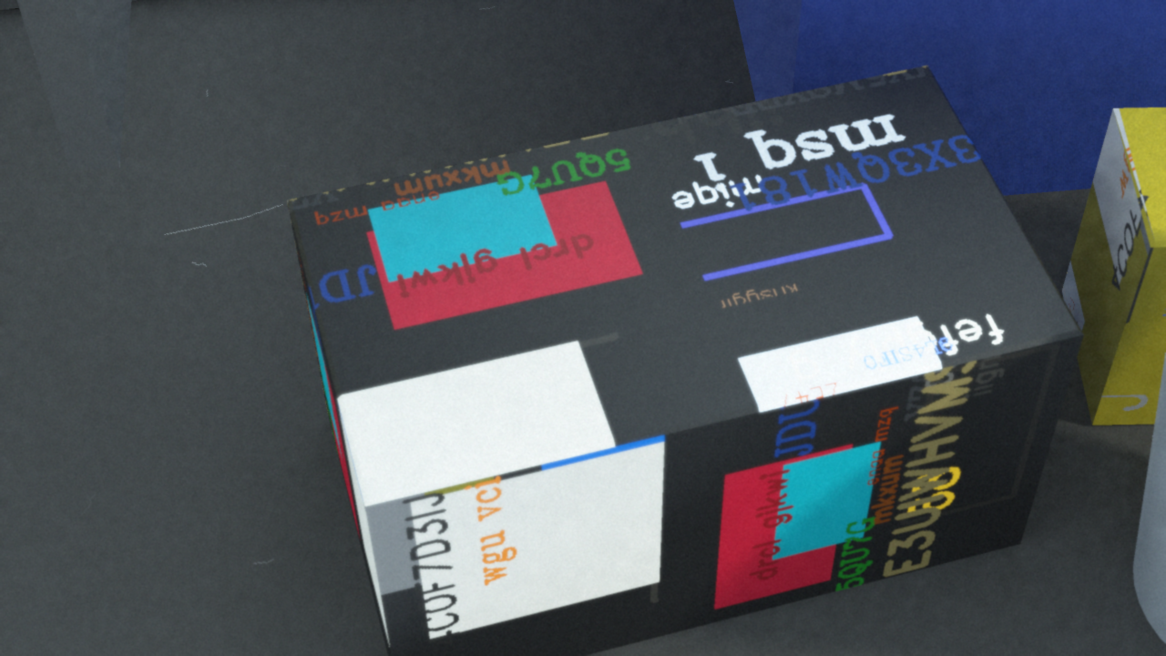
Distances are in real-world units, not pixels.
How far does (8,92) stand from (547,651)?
208 millimetres

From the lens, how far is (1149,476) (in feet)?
1.161

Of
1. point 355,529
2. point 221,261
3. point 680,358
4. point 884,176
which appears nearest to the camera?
point 680,358

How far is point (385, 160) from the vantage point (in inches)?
17.85

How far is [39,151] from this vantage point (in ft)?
1.498

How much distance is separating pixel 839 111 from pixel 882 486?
0.072m

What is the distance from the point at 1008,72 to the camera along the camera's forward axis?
1.356ft

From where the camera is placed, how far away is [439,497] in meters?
0.315

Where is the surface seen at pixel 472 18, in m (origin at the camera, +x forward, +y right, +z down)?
(0.484, -0.028, -0.078)

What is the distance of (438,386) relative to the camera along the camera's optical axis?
32.5 cm

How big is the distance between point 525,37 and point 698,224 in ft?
0.481

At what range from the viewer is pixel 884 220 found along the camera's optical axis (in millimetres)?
348

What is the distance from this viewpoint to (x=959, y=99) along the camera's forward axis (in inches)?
16.47

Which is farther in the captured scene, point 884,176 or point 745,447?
point 884,176

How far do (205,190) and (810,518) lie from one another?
6.85 inches

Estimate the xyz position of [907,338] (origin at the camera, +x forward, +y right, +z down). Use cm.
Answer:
(33.1, 5.6, 0.2)

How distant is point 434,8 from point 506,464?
202 millimetres

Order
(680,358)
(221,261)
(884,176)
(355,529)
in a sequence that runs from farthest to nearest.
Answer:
1. (221,261)
2. (355,529)
3. (884,176)
4. (680,358)

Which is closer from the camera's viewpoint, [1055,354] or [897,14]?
[1055,354]

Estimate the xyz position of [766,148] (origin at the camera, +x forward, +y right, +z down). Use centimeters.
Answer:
(36.0, 3.4, -3.4)

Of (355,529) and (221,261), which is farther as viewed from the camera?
(221,261)

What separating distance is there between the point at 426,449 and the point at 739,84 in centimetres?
18.2

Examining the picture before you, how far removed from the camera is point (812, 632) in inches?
14.65
